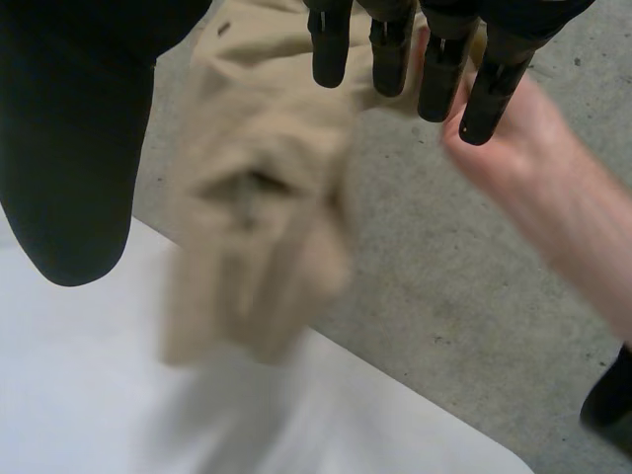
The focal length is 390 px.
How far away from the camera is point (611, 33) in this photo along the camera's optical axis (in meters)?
0.569

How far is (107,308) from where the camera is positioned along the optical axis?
52.6cm

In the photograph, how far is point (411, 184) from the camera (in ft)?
2.181

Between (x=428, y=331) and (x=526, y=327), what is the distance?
0.519 feet

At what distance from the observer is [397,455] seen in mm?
555

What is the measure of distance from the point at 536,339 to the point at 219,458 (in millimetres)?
520

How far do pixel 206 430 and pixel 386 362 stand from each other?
35.7cm

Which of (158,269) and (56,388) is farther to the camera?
(158,269)

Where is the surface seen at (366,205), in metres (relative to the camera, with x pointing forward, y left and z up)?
(0.688, -0.096, 0.049)

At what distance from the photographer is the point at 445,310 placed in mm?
670

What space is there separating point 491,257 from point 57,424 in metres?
0.626

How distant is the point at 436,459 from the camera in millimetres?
576

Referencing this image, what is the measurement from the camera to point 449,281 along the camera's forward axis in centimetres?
66.4

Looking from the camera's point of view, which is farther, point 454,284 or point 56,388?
point 454,284

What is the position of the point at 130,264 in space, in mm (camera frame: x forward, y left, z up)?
(638, 299, -50)

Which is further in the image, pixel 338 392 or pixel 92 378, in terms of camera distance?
pixel 338 392

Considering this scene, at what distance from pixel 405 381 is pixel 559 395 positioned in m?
0.248

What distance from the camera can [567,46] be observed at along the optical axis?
585 millimetres

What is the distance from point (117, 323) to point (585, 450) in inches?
29.73

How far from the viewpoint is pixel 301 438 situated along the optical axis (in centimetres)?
51.5

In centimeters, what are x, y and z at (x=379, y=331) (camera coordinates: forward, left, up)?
(70.6, -12.2, -17.7)
